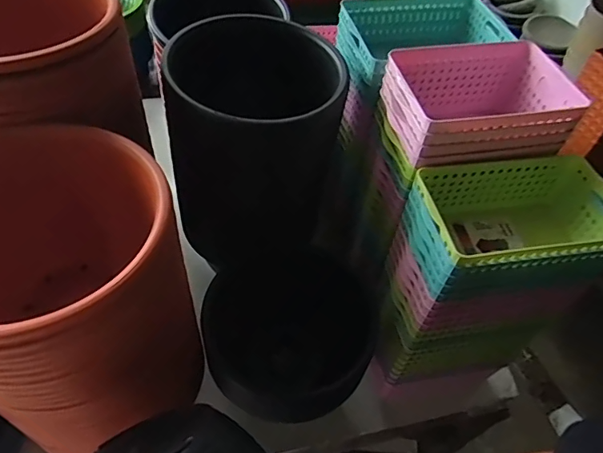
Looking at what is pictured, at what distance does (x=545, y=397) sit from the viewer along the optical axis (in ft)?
4.867

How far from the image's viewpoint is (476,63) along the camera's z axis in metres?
0.766

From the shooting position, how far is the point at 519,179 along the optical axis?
72.9 centimetres

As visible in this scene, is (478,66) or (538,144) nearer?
(538,144)

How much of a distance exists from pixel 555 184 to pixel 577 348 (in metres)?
1.003

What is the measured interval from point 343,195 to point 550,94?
1.280 feet

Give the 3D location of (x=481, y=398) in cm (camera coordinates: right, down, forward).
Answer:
(39.1, 37.4, 98.7)

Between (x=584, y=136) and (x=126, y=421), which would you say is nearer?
(x=126, y=421)

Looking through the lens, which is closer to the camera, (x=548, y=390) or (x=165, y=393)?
(x=165, y=393)

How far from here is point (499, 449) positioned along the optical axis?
1.384 metres

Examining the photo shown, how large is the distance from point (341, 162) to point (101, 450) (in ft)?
2.033

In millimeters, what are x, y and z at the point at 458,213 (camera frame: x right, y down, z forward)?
(259, -21, 755)

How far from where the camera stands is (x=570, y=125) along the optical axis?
0.667 metres

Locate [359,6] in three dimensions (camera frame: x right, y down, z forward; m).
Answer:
(0.113, -0.425, 0.887)

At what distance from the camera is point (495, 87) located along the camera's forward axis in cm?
79.5

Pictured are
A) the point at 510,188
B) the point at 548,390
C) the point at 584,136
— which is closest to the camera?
the point at 510,188

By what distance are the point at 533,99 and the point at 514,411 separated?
3.480ft

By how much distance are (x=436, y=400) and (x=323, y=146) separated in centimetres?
59.8

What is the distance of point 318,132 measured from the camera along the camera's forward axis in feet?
2.811

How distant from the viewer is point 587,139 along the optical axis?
133.9cm

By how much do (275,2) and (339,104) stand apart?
393 millimetres

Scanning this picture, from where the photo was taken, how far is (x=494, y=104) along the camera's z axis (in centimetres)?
81.8

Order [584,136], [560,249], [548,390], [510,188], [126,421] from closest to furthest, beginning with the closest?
[560,249] → [126,421] → [510,188] → [584,136] → [548,390]
